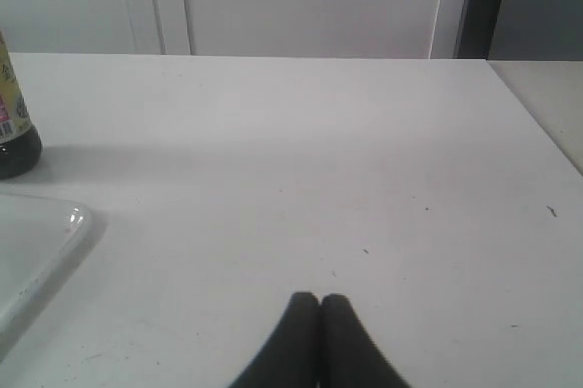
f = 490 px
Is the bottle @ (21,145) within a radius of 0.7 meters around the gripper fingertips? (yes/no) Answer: Yes
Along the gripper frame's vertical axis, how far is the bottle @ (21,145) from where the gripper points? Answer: 0.034 meters down
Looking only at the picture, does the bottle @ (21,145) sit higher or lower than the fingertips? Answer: Higher
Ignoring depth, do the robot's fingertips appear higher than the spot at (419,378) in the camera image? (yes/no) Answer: Yes
